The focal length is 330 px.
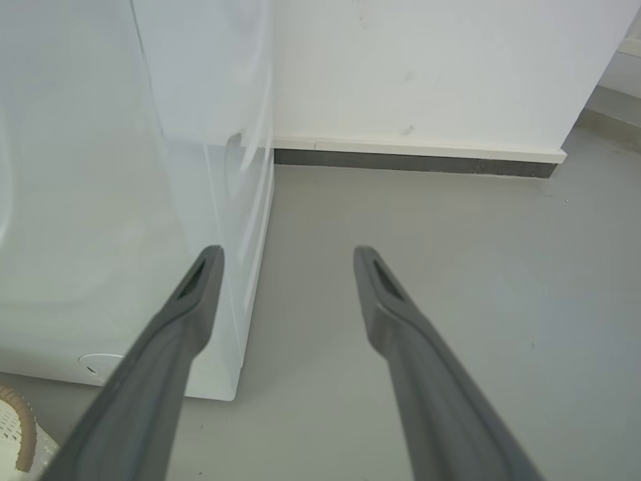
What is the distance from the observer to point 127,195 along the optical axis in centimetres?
17.4

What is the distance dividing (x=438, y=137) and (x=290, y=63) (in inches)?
14.96

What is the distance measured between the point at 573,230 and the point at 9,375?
1.048 metres

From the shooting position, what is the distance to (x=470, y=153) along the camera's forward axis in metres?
0.810

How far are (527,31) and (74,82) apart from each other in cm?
80.4

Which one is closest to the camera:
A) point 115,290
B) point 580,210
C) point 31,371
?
point 115,290

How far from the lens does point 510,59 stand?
68.9 centimetres

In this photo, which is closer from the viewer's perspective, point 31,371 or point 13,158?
point 13,158

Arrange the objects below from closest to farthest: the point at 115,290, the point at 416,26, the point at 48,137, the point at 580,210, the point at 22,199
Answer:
1. the point at 48,137
2. the point at 22,199
3. the point at 115,290
4. the point at 416,26
5. the point at 580,210

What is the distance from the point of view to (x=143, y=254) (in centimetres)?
20.8

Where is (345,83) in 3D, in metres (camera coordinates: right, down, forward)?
(0.054, -0.344, 0.725)

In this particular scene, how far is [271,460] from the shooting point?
1.278 ft

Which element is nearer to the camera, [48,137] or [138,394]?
[138,394]

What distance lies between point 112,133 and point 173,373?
0.132 meters

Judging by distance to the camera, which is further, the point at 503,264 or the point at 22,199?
the point at 503,264

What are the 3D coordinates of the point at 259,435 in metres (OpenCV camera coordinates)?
(-0.077, 0.246, 0.408)

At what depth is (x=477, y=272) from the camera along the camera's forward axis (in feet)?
2.096

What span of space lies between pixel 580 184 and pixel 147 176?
1.023 metres

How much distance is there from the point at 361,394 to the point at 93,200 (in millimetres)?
412

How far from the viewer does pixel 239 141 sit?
33.9 cm

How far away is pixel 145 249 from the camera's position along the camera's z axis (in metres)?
0.205

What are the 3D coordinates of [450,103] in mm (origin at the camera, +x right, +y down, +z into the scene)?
(283, -301, 746)

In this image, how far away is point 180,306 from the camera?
0.264 ft
